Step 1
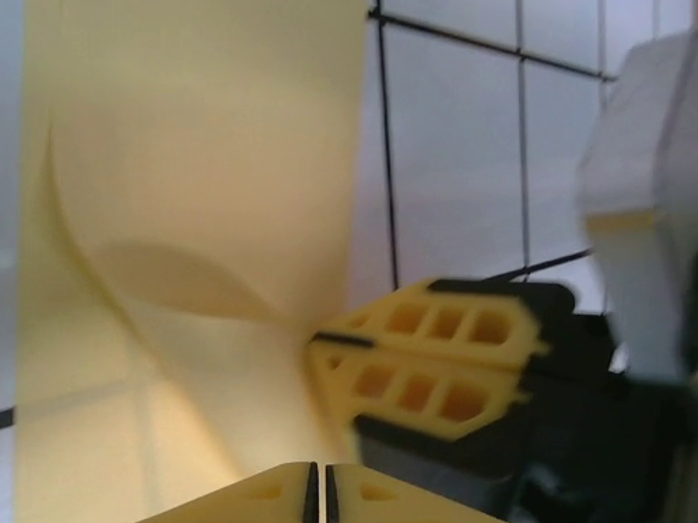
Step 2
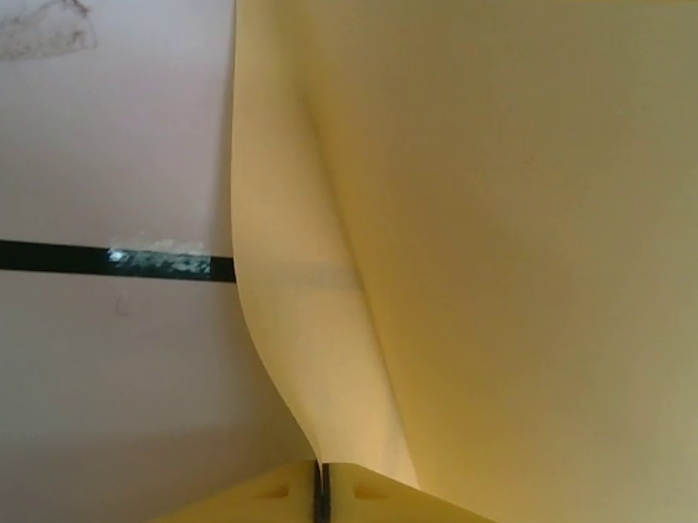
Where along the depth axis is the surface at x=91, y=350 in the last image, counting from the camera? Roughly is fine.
8 cm
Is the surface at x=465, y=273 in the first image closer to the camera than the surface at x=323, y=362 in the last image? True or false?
False
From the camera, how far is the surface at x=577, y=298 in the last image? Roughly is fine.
10 cm
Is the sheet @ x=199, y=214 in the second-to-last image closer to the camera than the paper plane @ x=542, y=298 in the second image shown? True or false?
False
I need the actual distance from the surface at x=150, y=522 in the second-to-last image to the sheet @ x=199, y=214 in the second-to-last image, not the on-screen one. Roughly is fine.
9 cm
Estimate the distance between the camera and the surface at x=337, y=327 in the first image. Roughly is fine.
16 cm
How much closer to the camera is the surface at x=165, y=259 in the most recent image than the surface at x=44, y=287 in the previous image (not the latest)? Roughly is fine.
3 cm
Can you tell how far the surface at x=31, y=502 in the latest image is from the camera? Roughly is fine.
7 cm
